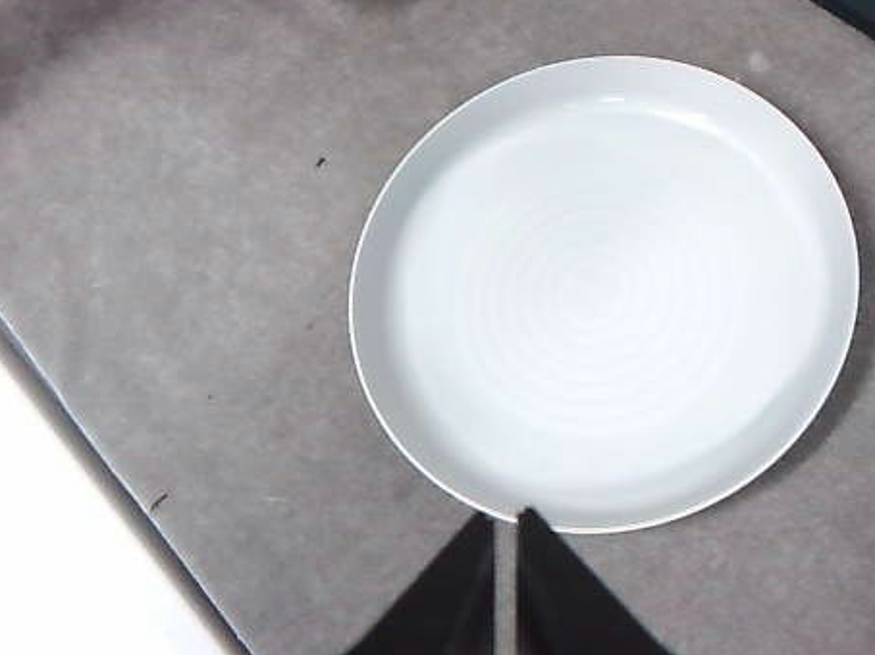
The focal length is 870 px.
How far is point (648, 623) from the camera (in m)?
0.291
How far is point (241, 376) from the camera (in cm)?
35.9
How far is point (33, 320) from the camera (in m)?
0.394
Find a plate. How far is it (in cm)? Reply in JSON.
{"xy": [604, 289], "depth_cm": 32.9}
